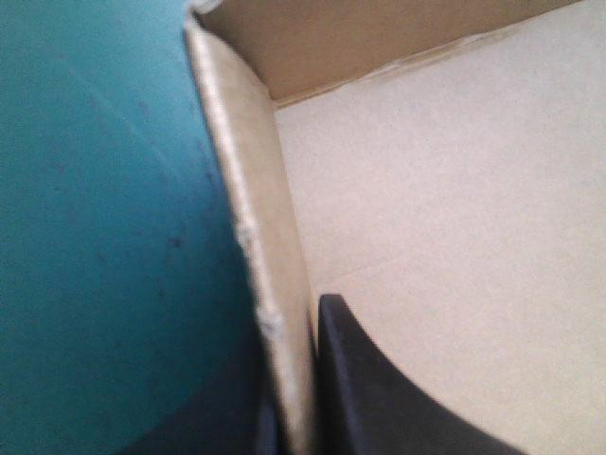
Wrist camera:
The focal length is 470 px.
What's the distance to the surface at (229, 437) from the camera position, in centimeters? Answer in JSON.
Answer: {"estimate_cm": 6.2}
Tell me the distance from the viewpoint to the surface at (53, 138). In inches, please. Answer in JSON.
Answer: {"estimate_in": 6.4}
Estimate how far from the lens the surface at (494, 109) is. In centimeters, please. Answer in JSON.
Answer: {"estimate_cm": 16.3}
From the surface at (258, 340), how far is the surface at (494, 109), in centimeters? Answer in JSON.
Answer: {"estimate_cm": 12.0}
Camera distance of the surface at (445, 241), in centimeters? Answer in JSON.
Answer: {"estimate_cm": 16.4}
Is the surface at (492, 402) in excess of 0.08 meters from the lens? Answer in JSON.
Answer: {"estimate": true}
